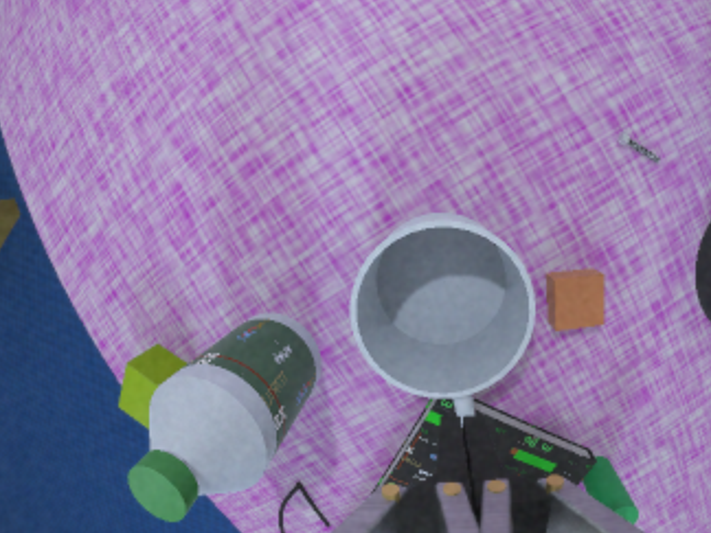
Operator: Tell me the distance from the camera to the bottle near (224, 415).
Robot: Approx. 181mm.
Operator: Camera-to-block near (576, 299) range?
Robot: Approx. 234mm.
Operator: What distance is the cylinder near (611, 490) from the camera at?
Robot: Approx. 230mm.
